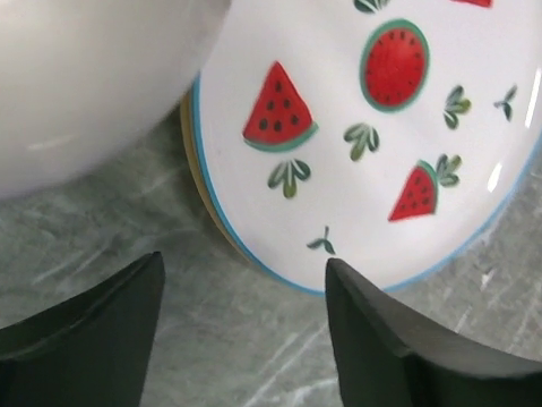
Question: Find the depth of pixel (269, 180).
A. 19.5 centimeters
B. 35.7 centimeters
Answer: A

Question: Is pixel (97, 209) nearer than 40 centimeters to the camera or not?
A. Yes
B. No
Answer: A

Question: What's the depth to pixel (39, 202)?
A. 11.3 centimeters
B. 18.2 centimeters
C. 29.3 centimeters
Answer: B

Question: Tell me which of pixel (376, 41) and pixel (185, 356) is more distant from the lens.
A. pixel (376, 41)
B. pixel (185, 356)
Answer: B

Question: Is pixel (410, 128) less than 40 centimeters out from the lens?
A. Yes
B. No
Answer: A

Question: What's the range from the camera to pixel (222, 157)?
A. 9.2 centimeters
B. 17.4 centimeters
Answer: B

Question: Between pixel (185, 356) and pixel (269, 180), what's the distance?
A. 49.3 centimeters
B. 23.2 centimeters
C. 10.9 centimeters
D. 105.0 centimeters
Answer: C

